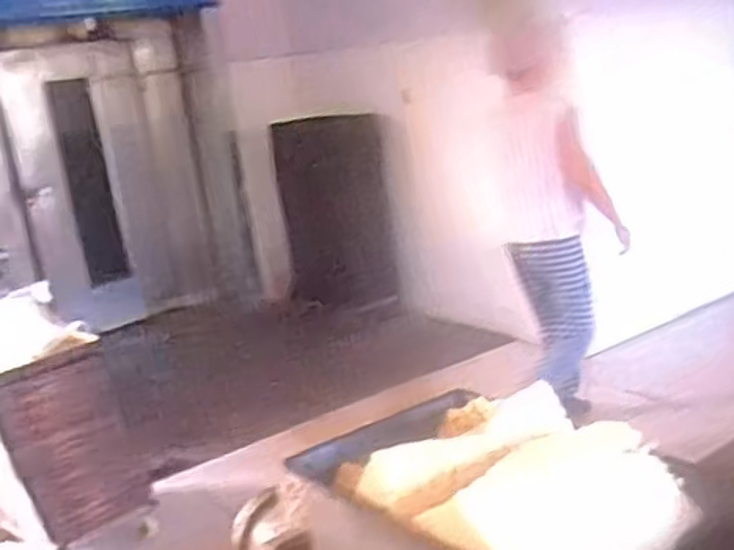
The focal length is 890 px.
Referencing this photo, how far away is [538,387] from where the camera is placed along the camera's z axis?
0.840 meters

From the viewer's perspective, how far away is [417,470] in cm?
76.5

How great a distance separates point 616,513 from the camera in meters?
0.729

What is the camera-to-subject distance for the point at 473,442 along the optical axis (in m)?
0.765

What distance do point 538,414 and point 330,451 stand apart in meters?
0.240

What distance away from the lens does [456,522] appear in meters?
0.682

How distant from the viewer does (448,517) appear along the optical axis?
68.6cm

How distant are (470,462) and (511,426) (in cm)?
5.4

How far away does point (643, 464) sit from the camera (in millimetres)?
752

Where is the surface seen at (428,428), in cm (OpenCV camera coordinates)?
(6.7, 16.7, 95.9)

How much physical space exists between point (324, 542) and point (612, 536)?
0.289 meters

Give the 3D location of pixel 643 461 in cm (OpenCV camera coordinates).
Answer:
(24.0, 16.2, 75.4)

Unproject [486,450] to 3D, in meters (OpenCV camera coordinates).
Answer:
(0.105, 0.154, 0.769)

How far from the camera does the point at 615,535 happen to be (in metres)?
0.716
